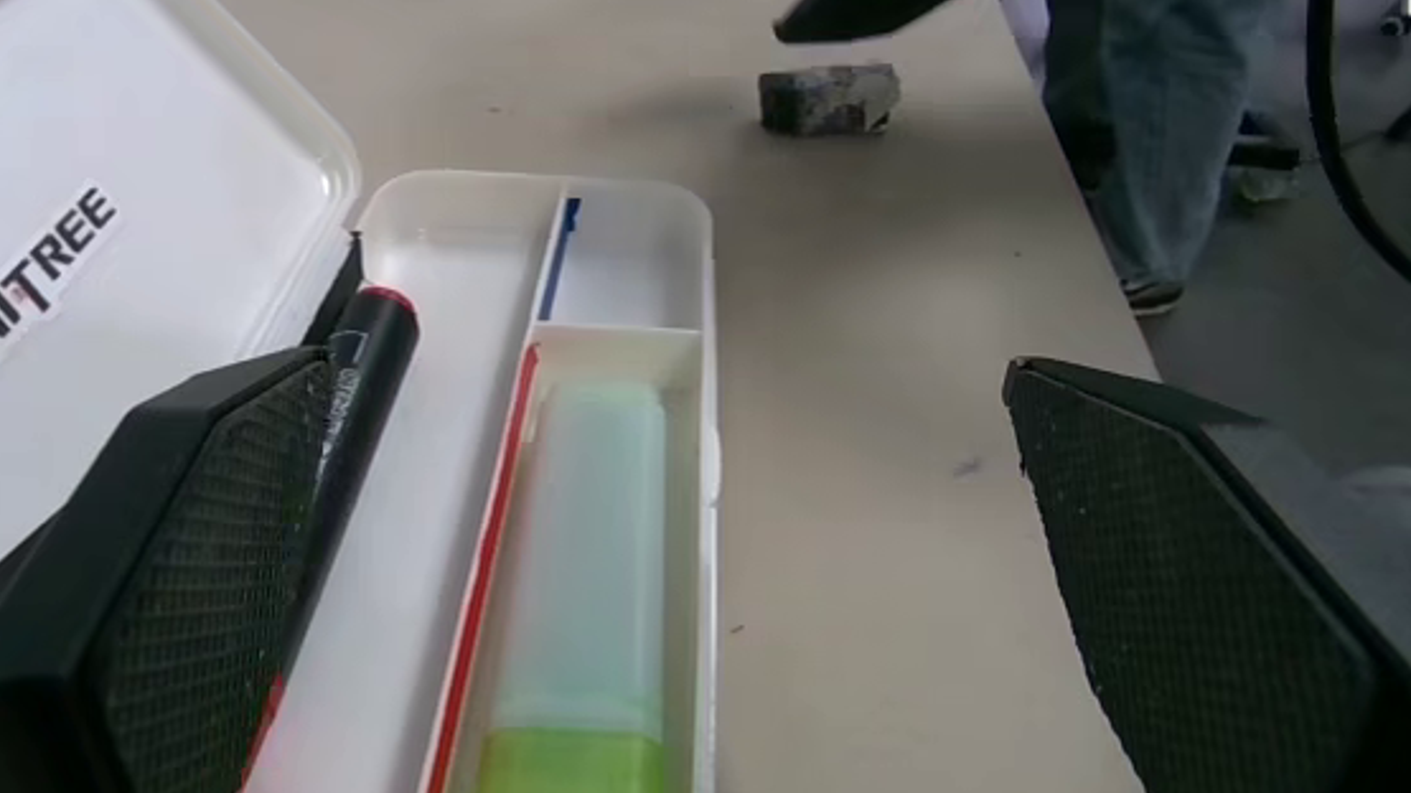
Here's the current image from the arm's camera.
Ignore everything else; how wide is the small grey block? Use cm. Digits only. 2.0
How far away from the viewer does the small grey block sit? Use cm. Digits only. 28.8
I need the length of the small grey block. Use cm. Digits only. 4.1
